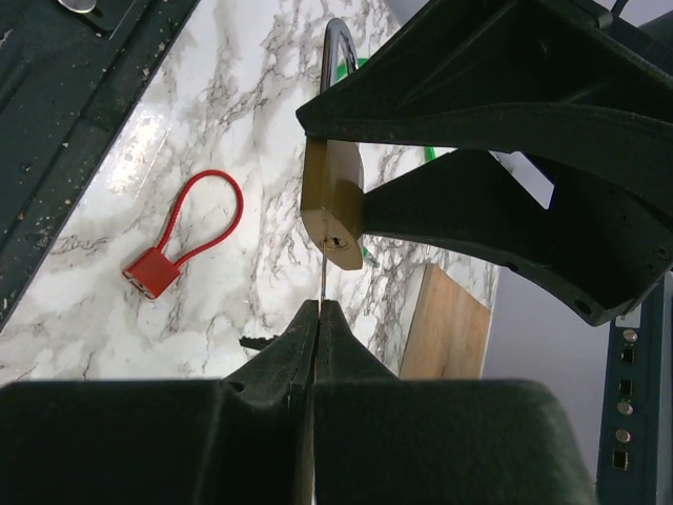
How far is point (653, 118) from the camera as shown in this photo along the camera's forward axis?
97 mm

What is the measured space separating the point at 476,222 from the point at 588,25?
84 millimetres

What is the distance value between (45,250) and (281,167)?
23.8 centimetres

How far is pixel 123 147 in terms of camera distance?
343 mm

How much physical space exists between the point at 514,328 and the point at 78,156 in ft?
2.456

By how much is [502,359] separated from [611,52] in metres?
0.757

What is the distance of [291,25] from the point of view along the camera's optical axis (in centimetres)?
47.6

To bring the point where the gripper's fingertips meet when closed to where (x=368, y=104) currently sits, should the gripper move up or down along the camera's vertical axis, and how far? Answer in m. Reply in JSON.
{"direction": "up", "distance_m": 0.070}

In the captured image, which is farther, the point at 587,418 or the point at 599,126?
the point at 587,418

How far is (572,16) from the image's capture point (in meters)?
0.109

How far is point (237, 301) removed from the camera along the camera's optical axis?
0.415m

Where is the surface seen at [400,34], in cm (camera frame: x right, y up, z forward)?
(2.1, 7.6, 14.2)

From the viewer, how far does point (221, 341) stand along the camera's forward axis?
0.401 meters

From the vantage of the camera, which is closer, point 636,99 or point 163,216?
point 636,99

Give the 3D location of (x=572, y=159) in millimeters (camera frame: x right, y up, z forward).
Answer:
(63, 26, 110)

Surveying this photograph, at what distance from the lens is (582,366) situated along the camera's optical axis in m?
0.684

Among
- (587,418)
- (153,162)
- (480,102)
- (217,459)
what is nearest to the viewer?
(217,459)

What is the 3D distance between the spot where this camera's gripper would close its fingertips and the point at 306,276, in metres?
0.333

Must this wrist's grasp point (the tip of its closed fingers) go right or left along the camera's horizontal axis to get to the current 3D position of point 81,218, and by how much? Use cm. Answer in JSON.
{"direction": "left", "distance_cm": 19.5}

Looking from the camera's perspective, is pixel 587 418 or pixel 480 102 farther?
pixel 587 418

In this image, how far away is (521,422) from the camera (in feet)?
0.104

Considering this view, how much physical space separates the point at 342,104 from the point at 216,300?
0.978 ft

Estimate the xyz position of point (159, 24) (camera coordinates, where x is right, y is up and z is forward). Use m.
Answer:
(-0.165, 0.211, 0.375)

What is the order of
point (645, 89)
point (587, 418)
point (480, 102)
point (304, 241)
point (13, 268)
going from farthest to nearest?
point (587, 418) > point (304, 241) > point (13, 268) > point (480, 102) > point (645, 89)

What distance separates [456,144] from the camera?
0.128 metres

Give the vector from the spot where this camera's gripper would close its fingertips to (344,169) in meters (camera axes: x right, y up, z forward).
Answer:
(0.008, 0.053, 0.013)

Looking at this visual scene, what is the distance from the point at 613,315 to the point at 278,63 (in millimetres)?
423
